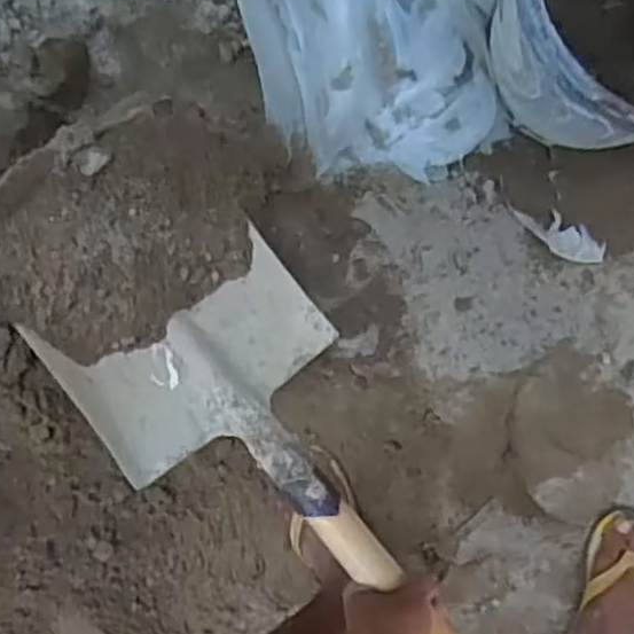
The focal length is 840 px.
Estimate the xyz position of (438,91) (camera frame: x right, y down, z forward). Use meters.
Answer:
(0.148, -0.274, 1.004)

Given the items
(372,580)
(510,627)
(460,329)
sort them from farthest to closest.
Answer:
(510,627)
(460,329)
(372,580)

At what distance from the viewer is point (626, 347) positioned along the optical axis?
108.0cm

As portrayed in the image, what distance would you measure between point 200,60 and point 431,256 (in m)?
0.366

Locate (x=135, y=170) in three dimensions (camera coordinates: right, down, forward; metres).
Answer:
(-0.157, -0.128, 0.732)

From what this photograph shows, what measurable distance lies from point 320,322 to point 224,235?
0.124 meters

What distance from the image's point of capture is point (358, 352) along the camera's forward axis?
1.033 metres

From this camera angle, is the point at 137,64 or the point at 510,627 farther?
the point at 510,627

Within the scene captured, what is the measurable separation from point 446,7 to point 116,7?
389mm

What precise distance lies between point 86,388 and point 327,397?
1.254ft

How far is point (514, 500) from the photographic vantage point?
1.111 m

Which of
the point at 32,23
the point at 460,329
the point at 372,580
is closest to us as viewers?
the point at 372,580

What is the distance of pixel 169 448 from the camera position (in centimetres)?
76.0

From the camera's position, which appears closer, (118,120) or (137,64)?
(118,120)

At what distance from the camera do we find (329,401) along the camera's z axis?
1086mm

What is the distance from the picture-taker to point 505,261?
105.3cm

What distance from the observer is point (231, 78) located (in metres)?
1.020

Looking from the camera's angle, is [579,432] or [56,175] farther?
[579,432]

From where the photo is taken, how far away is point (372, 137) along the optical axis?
101.9cm

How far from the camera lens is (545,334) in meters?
1.064

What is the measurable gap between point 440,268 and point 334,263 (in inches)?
5.18

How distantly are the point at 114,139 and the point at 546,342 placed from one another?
2.005 ft

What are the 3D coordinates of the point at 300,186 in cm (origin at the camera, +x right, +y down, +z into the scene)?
(-1.9, -15.8, 100.8)
